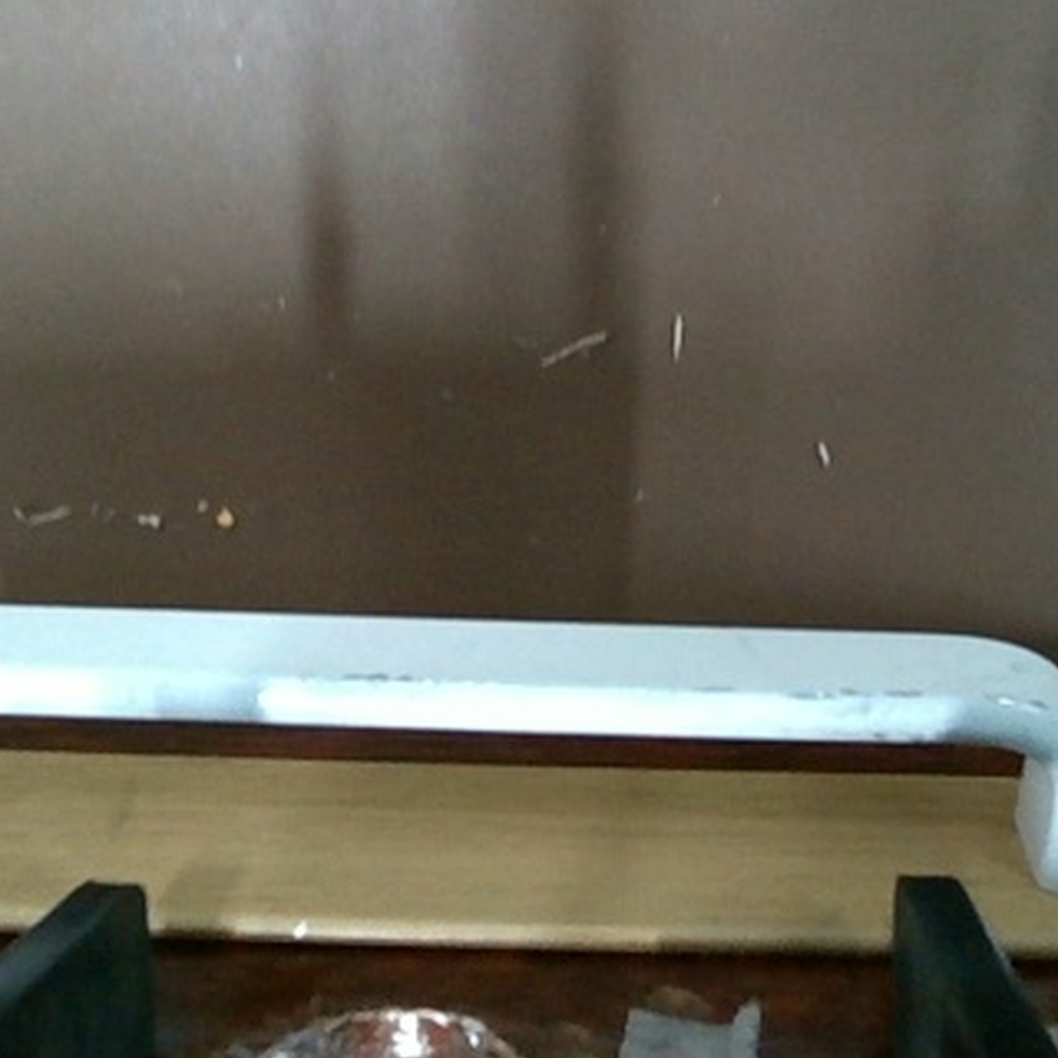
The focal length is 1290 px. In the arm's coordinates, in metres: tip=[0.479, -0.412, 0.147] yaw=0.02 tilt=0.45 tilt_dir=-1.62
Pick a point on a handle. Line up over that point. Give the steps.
Handle: pixel (497, 676)
Going straight down, the gripper lands at: (572, 352)
Error right in the image ≈ -0.005 m
Error up in the image ≈ 0.013 m (measured parallel to the ground, though from here the point appears below the landing spot)
Image right, in the arm's axes = (cos(yaw), sin(yaw)) = (cos(0.02), sin(0.02)) = (1.000, 0.020)
Image up, in the arm's axes = (-sin(yaw), cos(yaw)) = (-0.020, 1.000)
Move = error right × image right + error up × image up = -0.005 × (1.000, 0.020) + 0.013 × (-0.020, 1.000) = (-0.005, 0.013) m
Target = tip + move = (0.479, -0.412) + (-0.005, 0.013) = (0.474, -0.399) m
Distance to move = √((-0.005)² + 0.013²) = 0.014 m
Lined up to begin with (within 0.02 m)? 0.014 < 0.02, so yes
